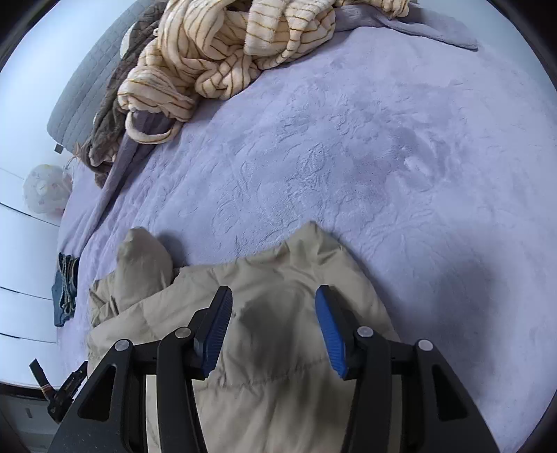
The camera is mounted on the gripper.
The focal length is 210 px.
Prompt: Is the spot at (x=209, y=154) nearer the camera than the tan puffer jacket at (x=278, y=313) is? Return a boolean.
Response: False

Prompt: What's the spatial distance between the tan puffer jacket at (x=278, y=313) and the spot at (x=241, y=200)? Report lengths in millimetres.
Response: 114 mm.

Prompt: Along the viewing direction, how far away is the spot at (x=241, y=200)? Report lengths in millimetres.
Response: 202 mm.

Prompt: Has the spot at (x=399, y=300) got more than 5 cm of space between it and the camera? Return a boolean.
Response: True

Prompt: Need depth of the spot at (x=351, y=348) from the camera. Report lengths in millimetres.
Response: 69 mm.

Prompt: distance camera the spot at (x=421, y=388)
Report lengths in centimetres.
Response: 4.3 cm.

